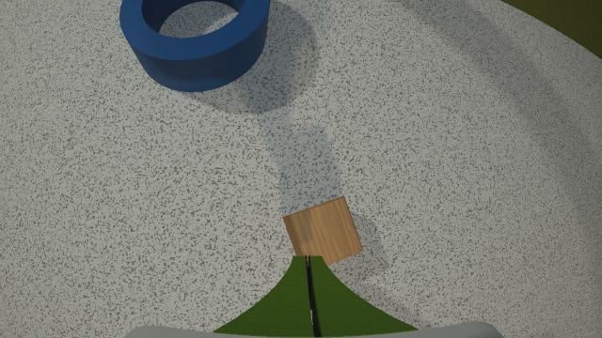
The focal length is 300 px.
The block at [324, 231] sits 176mm from the camera.
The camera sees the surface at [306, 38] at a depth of 241mm.
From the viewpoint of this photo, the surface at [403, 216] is 225mm away.
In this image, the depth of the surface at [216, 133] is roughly 213mm.
